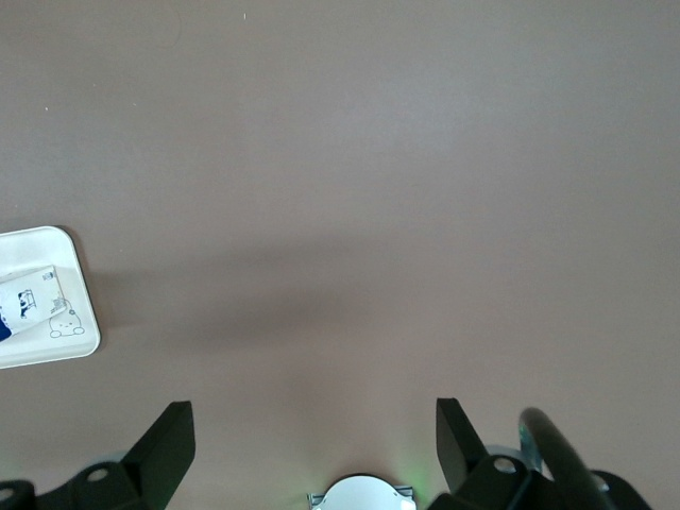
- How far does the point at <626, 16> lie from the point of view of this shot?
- ~55.3 centimeters
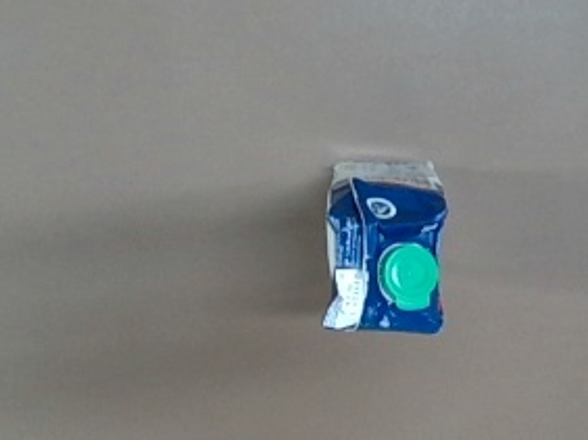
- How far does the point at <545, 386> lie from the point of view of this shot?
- ~63.6 centimeters
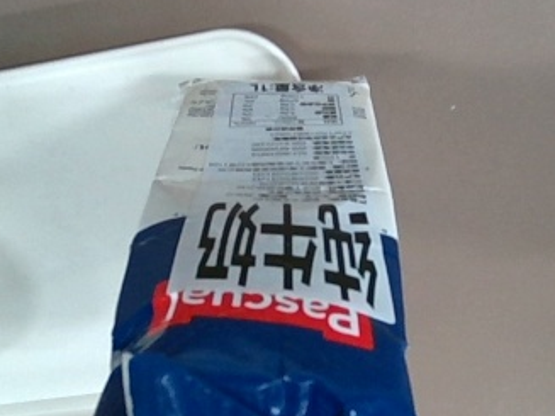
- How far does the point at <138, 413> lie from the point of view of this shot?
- ~10.7 centimeters
